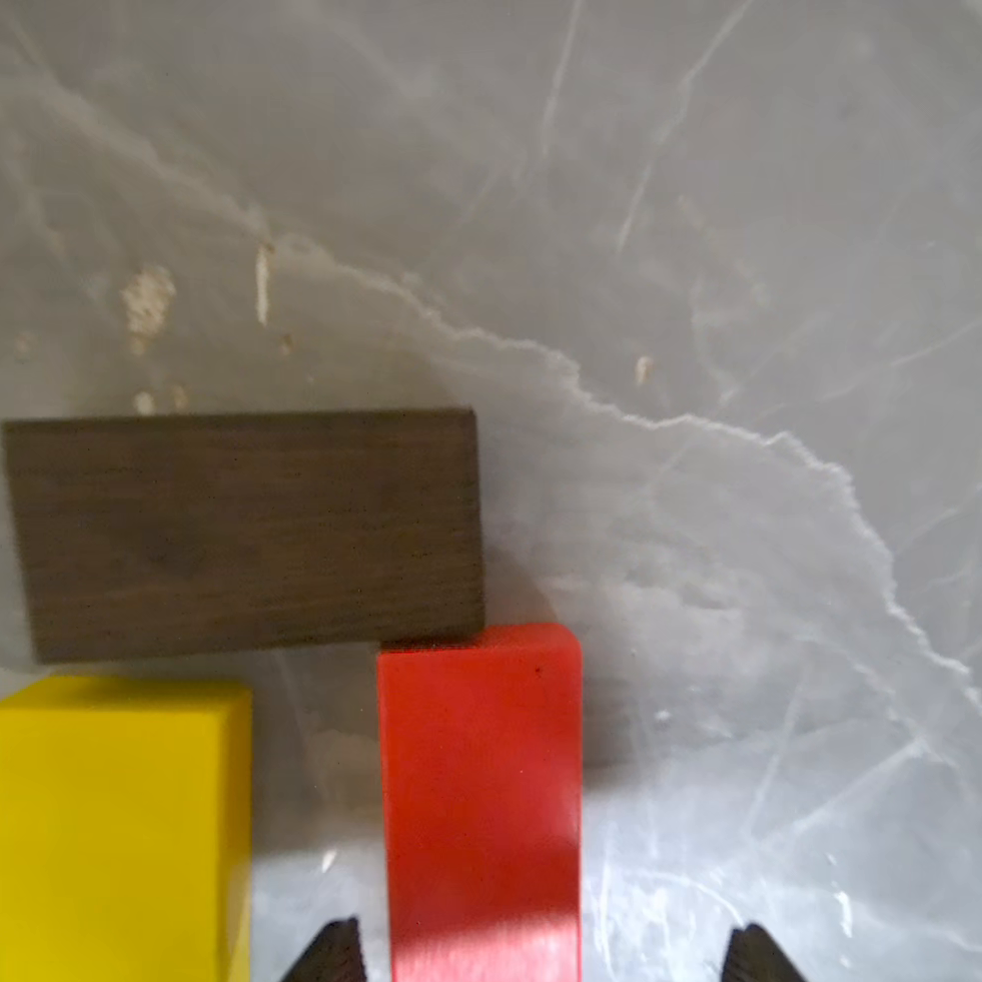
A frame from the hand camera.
In the pointing direction, the distance still to close between the jaws and the dark brown block at column 236, row 532 is 2 centimetres.
Lining the jaws up with the red block at column 476, row 707 requires a translation of 1 centimetre left and 3 centimetres up.
The horizontal and vertical correction to target the yellow block at column 116, row 761 is 6 centimetres left and 3 centimetres up.
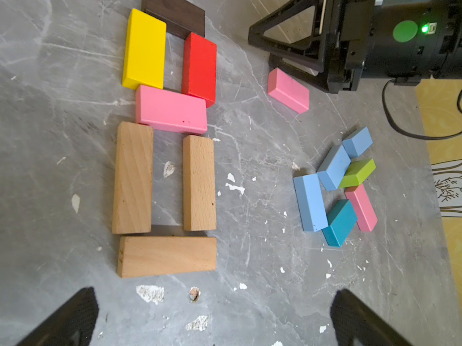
In the pointing direction, the distance still to close between the jaws and the red block at column 199, row 49 is 19 centimetres.
Lining the jaws up with the dark brown block at column 183, row 16 requires a translation of 3 centimetres left and 10 centimetres up.
The horizontal and vertical correction to target the pink bar at column 168, row 111 is 3 centimetres left and 4 centimetres up.
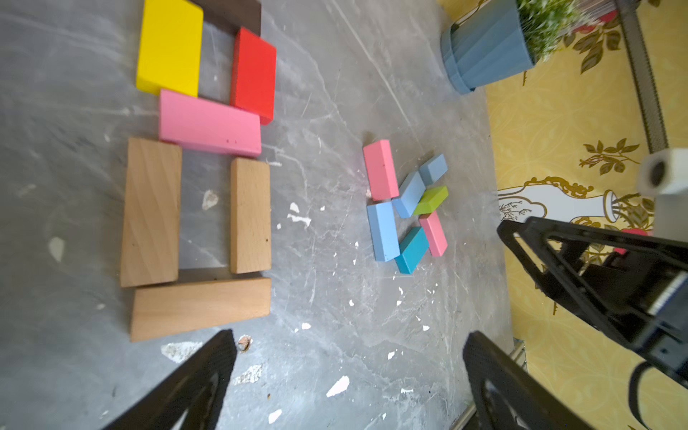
In the pointing direction, the distance still to close between the jaws and the red block at column 252, row 96 is 13 centimetres.
Lining the jaws up with the pink bar at column 206, row 126 requires a translation of 9 centimetres left and 6 centimetres up.
The horizontal and vertical correction to target the red block at column 252, row 96 is 7 centimetres left and 8 centimetres up.
